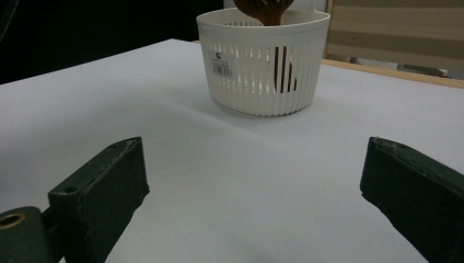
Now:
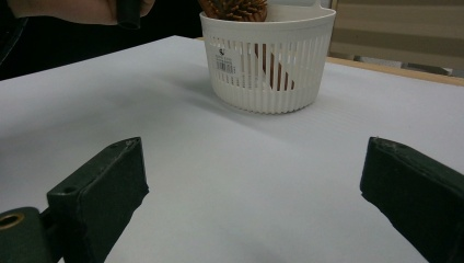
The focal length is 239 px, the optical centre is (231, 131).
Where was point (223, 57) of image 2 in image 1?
[220, 61]
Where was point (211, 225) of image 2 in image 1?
[209, 227]
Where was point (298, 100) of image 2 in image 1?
[294, 102]
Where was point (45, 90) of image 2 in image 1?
[43, 94]
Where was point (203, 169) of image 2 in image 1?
[200, 171]
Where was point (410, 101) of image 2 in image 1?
[405, 102]
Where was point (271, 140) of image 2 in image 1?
[268, 143]
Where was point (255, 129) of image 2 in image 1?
[252, 132]
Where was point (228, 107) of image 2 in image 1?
[225, 110]
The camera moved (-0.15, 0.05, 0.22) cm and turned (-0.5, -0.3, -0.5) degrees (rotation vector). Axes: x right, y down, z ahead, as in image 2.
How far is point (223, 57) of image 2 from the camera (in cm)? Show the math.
Same point in image 1: (220, 61)
Lens distortion: small
With the camera's turn undone = (220, 61) rotated by (0.5, 0.3, 0.5) degrees = (222, 59)
Disparity in y = 59 - 57 = 2 px, too small to triangulate
Depth ~ 26.1 cm
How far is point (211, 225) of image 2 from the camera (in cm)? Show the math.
Same point in image 1: (209, 227)
Lens distortion: small
With the camera's turn undone = (209, 227) rotated by (0.5, 0.3, 0.5) degrees = (210, 224)
Disparity in x = 210 - 211 = -1 px, too small to triangulate
Depth ~ 16.3 cm
